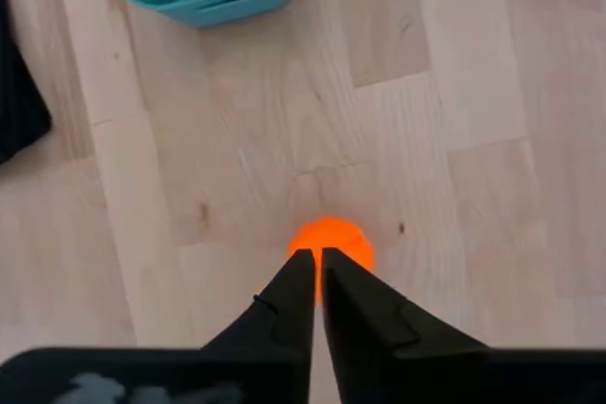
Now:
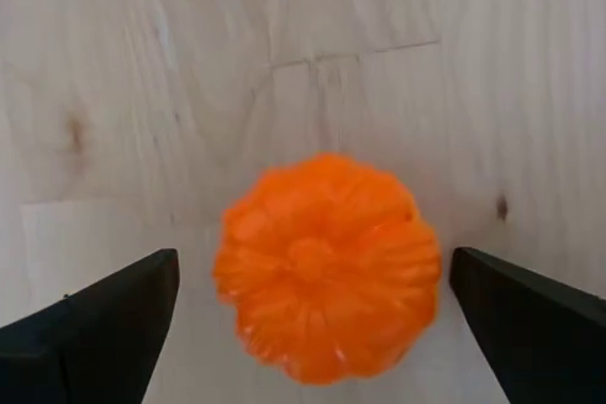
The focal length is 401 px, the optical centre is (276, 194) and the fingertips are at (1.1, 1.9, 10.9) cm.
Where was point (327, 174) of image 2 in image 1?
[328, 227]
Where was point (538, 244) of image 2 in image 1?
[418, 243]
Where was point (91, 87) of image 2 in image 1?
[210, 188]
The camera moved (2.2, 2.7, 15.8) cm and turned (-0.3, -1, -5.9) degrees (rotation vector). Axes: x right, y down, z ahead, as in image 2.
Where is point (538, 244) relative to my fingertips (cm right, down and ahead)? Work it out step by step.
Match in image 1: (418, 243)
Lens distortion: small
With the camera's turn undone = (418, 243) rotated by (0.3, 1, 5.9) degrees = (420, 256)
Disparity in x = 420 - 538 = -118 px
Pixels from centre = 420 - 276 = 144 px
Depth = (focal length · move right - pixels from centre · move ahead) / disparity = (401 · 2.2 - 144 · 15.8) / (-118) = (882.2 - 2275.2) / (-118) = -1393 / (-118) = 11.8 cm
Right of the camera = (x - centre x) · depth / focal length = (538 - 276) · 11.8 / 401 = 7.7 cm
Down from the camera = (y - centre y) · depth / focal length = (244 - 194) · 11.8 / 401 = 1.5 cm
From the fingertips = (right, down, depth) - fingertips = (7.7, 1.5, 11.8) - (1.1, 1.9, 10.9) = (6.6, -0.4, 0.9) cm
Between the fingers? no
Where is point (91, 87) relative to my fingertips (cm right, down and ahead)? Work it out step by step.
Match in image 1: (210, 188)
Lens distortion: small
With the camera's turn undone = (210, 188) rotated by (0.3, 1, 5.9) degrees = (218, 180)
Disparity in x = 218 - 91 = 127 px
Pixels from centre = 218 - 276 = -58 px
Depth = (focal length · move right - pixels from centre · move ahead) / disparity = (401 · 2.2 - (-58) · 15.8) / 127 = (882.2 - (-916.4)) / 127 = 1798.6 / 127 = 14.2 cm
Right of the camera = (x - centre x) · depth / focal length = (91 - 276) · 14.2 / 401 = -6.6 cm
Down from the camera = (y - centre y) · depth / focal length = (87 - 194) · 14.2 / 401 = -3.8 cm
From the fingertips = (right, down, depth) - fingertips = (-6.6, -3.8, 14.2) - (1.1, 1.9, 10.9) = (-7.7, -5.7, 3.3) cm
Between the fingers? no
